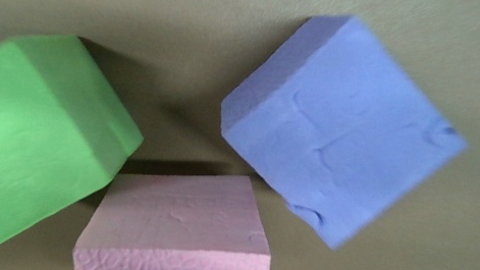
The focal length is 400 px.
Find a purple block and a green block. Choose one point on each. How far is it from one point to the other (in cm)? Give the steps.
Purple block: pixel (331, 122), depth ≈ 13.2 cm
Green block: pixel (29, 131), depth ≈ 13.6 cm
Offset in the image plane ≈ 10.3 cm
Depth offset = 13.6 - 13.2 = 0.4 cm
Straight-line distance = sqrt(offset in the image plane^2 + depth offset^2) = sqrt(10.3^2 + 0.4^2) = 10.3 cm
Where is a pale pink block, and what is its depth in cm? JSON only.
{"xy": [171, 255], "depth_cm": 11.9}
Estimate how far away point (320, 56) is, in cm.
12.6
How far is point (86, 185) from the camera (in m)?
0.14
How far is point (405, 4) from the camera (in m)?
0.17
